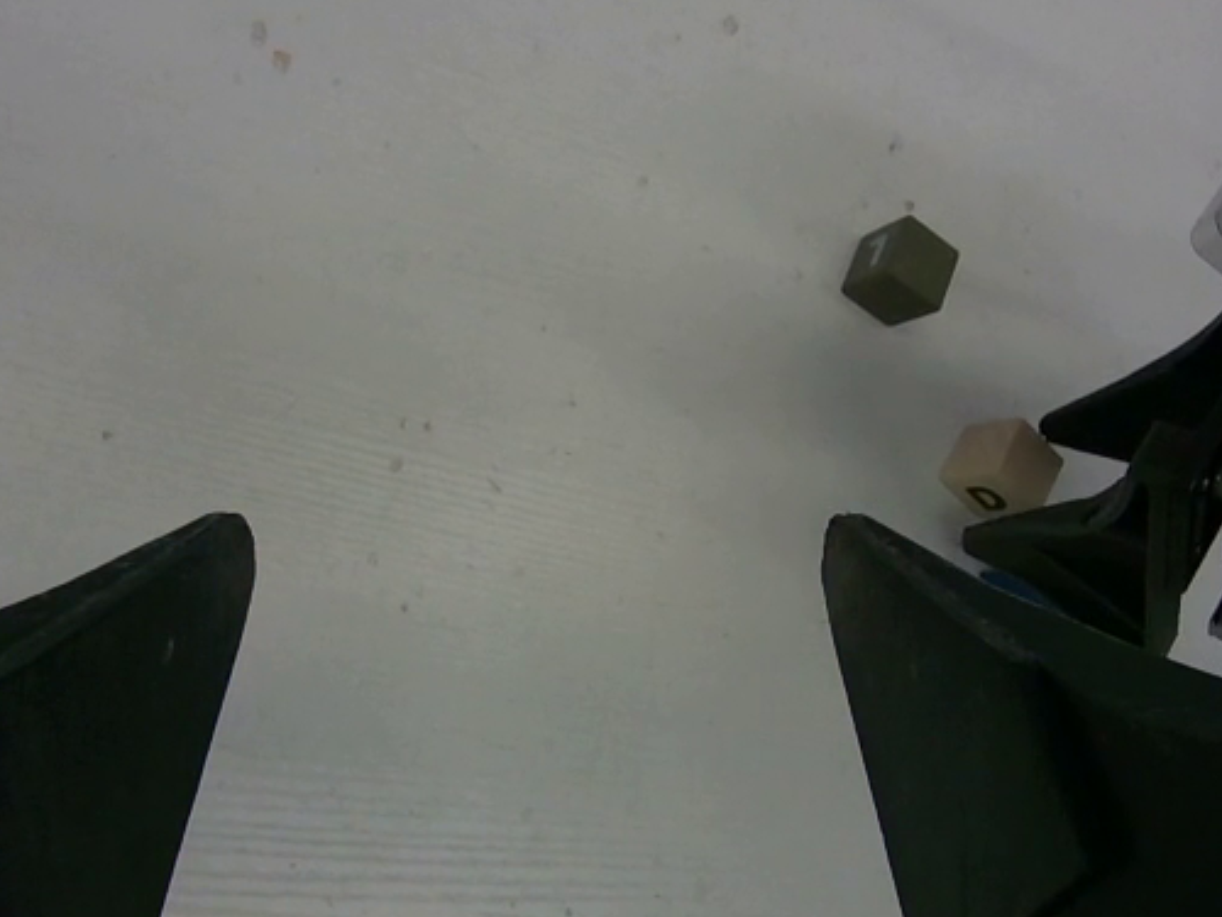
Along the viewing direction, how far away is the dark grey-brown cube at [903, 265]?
It's about 37.1 cm away.
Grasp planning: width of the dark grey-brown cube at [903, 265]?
My estimate is 4.1 cm.
